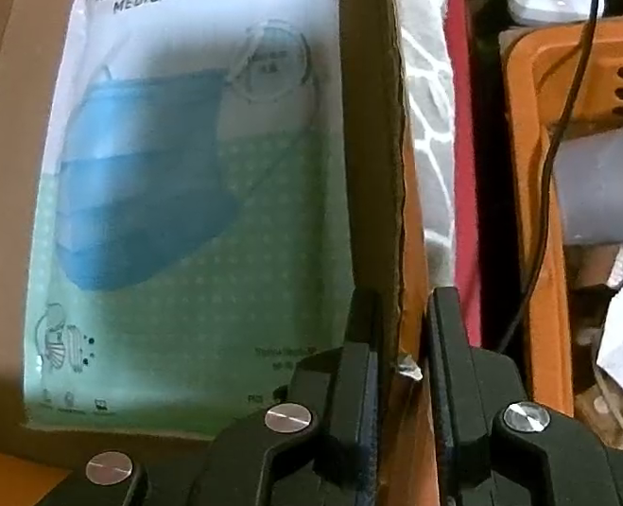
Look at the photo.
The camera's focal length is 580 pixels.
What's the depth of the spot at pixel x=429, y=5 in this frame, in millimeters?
235 mm
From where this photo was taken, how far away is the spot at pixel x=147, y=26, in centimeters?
22.8 cm
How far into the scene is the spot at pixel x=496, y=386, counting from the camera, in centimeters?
9.2 cm
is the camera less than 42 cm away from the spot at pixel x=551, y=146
yes
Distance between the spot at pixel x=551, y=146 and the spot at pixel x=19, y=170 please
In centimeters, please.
26.1 cm
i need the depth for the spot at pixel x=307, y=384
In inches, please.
3.8 in
